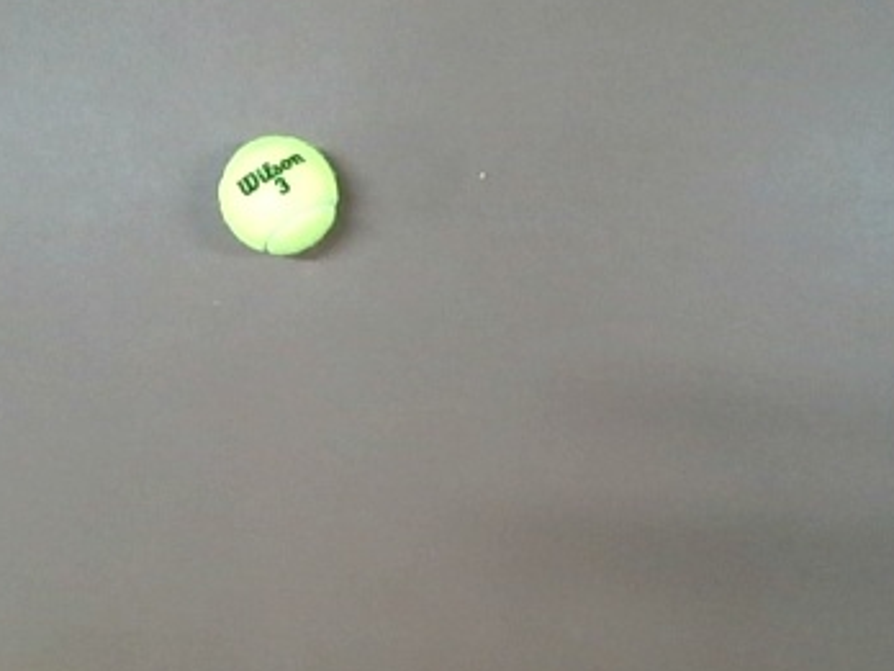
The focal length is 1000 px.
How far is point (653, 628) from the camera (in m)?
0.651
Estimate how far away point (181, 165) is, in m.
0.613
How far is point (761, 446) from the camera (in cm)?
63.5
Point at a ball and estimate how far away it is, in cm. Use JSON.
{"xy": [281, 196], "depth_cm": 55.4}
